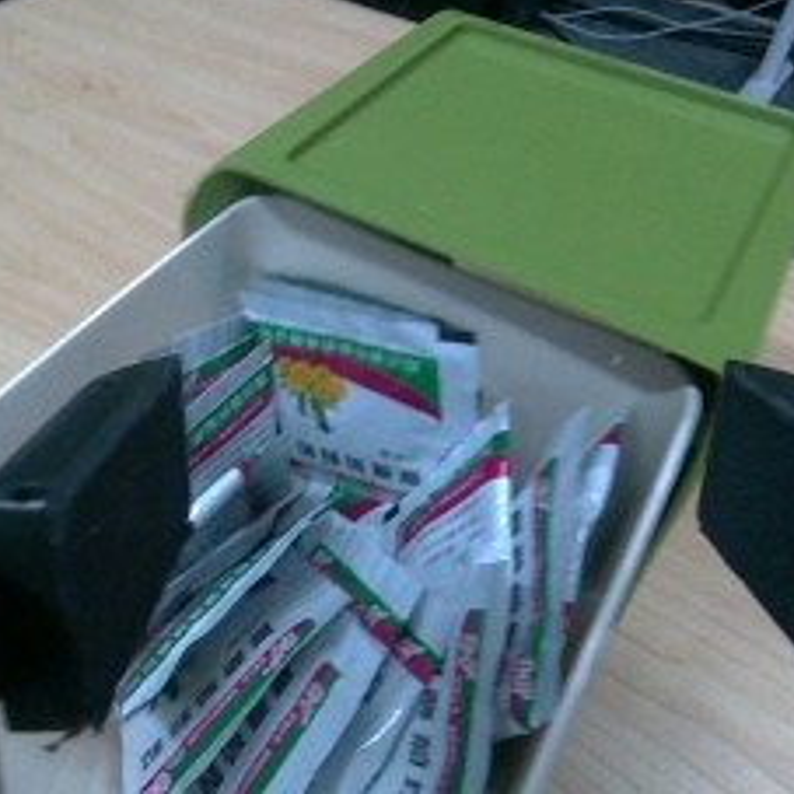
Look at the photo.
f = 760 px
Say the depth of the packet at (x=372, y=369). About 0.206 m from the camera.
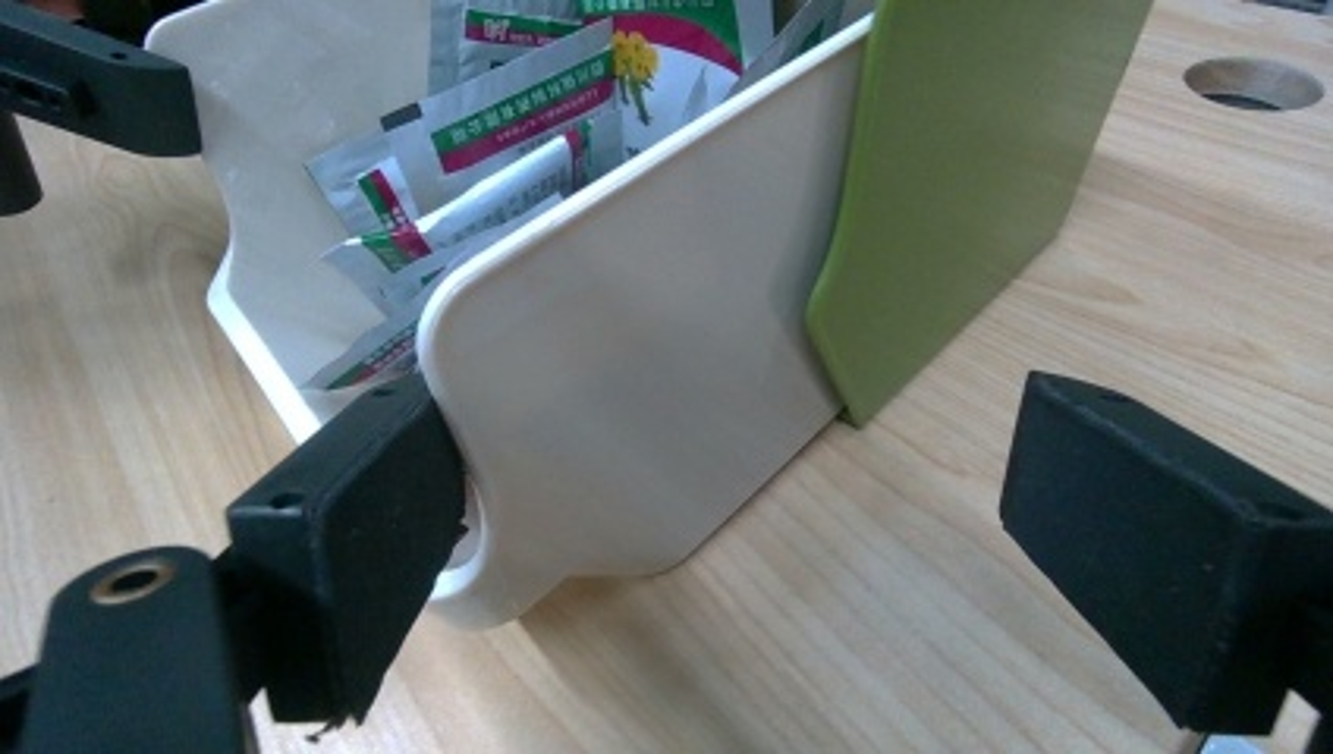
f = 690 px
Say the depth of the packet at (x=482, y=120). About 0.177 m from the camera.
